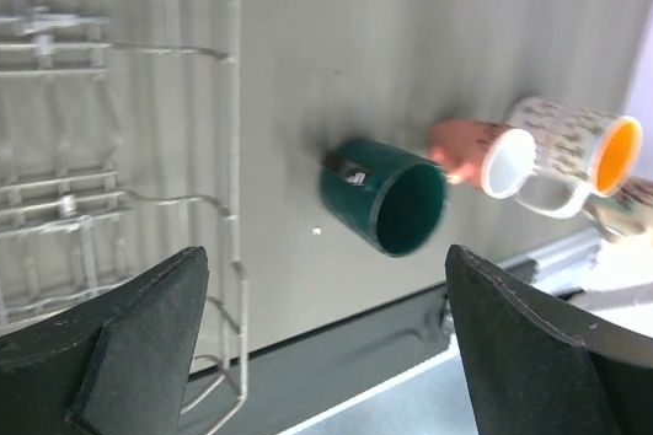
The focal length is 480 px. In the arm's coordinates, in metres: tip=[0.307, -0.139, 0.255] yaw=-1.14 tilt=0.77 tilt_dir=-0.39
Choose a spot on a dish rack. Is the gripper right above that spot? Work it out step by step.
Dish rack: pixel (22, 214)
Where the gripper would land: (129, 122)
Gap right in the picture ≈ -0.076 m
Gap up in the picture ≈ -0.051 m
Picture right, in the arm's axes = (cos(yaw), sin(yaw)) = (cos(-1.14), sin(-1.14)) = (0.418, -0.909)
Picture up, in the arm's axes = (-sin(yaw), cos(yaw)) = (0.909, 0.418)
Move = gap right · picture right + gap up · picture up = -0.076 · (0.418, -0.909) + (-0.051) · (0.909, 0.418) = (-0.078, 0.048) m
Goal = tip + move = (0.307, -0.139) + (-0.078, 0.048) = (0.229, -0.091) m
Length of the move = √((-0.078)² + 0.048²) = 0.092 m
Lined up (within 0.02 m)? 0.092 ≥ 0.02, so no
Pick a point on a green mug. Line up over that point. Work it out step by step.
Green mug: pixel (383, 189)
Where the gripper would land: (129, 122)
Gap right in the picture ≈ 0.164 m
Gap up in the picture ≈ -0.062 m
Picture right, in the arm's axes = (cos(yaw), sin(yaw)) = (cos(-1.14), sin(-1.14)) = (0.418, -0.909)
Picture up, in the arm's axes = (-sin(yaw), cos(yaw)) = (0.909, 0.418)
Move = gap right · picture right + gap up · picture up = 0.164 · (0.418, -0.909) + (-0.062) · (0.909, 0.418) = (0.012, -0.175) m
Goal = tip + move = (0.307, -0.139) + (0.012, -0.175) = (0.319, -0.314) m
Length of the move = √(0.012² + (-0.175)²) = 0.175 m
Lined up before moving (within 0.02 m)? 0.175 ≥ 0.02, so no
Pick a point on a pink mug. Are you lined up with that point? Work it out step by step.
Pink mug: pixel (486, 155)
Where the gripper would land: (129, 122)
Gap right in the picture ≈ 0.286 m
Gap up in the picture ≈ -0.055 m
Picture right, in the arm's axes = (cos(yaw), sin(yaw)) = (cos(-1.14), sin(-1.14)) = (0.418, -0.909)
Picture up, in the arm's axes = (-sin(yaw), cos(yaw)) = (0.909, 0.418)
Move = gap right · picture right + gap up · picture up = 0.286 · (0.418, -0.909) + (-0.055) · (0.909, 0.418) = (0.070, -0.283) m
Goal = tip + move = (0.307, -0.139) + (0.070, -0.283) = (0.377, -0.422) m
Length of the move = √(0.070² + (-0.283)²) = 0.292 m
Lined up (within 0.02 m)? 0.292 ≥ 0.02, so no
